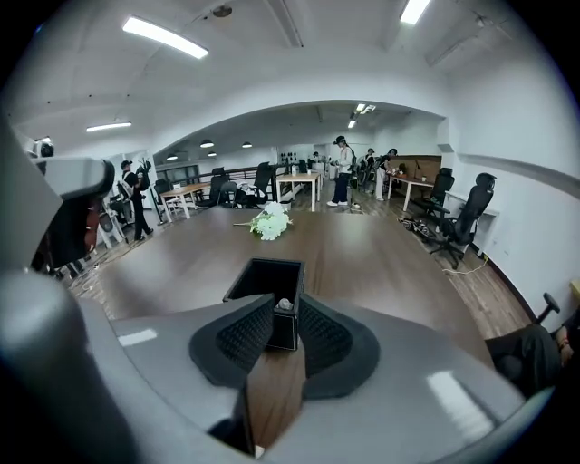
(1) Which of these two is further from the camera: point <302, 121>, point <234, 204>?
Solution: point <302, 121>
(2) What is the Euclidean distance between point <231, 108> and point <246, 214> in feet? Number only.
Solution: 9.6
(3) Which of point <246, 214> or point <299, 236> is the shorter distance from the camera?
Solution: point <299, 236>
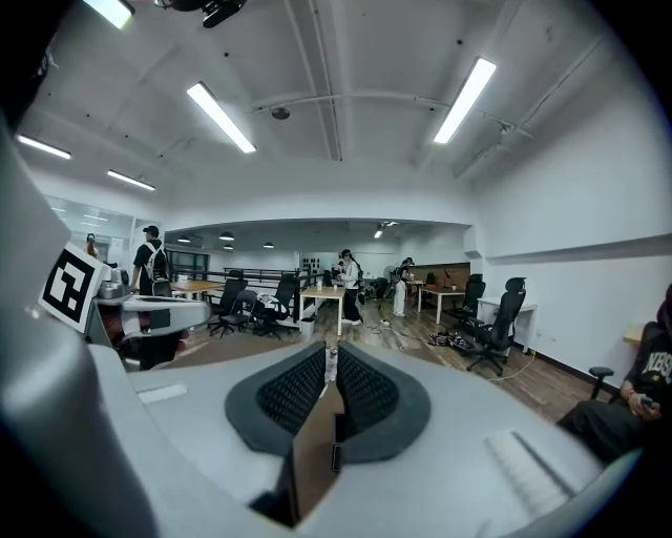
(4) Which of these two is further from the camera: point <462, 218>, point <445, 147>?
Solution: point <462, 218>
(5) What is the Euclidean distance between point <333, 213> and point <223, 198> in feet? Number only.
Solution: 8.8
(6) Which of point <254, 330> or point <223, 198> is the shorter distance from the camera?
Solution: point <254, 330>
